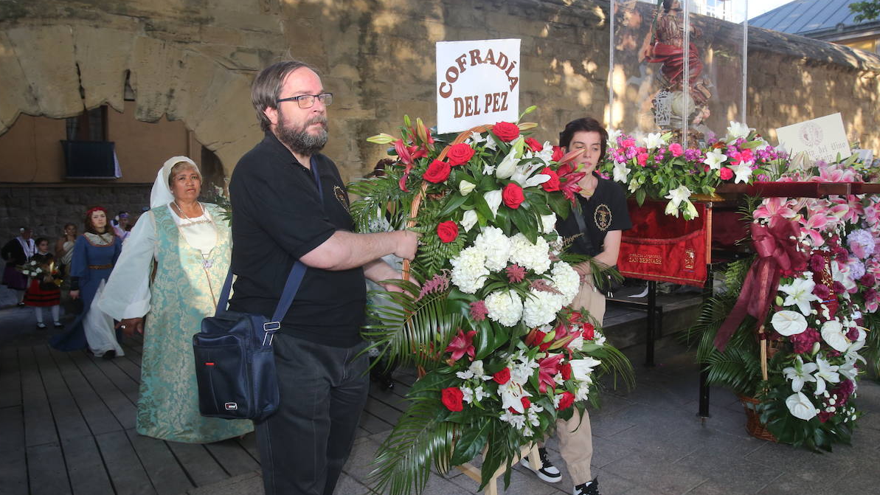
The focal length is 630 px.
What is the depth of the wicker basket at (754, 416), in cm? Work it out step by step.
Edges: (743, 396), (764, 441)
Real size ≈ 32.7 cm
Size in pixels = √((764 - 743)² + (441 - 396)²) = 50 px
Depth = focal length · real size / size in pixels = 630 · 32.7 / 50 = 412.0 cm
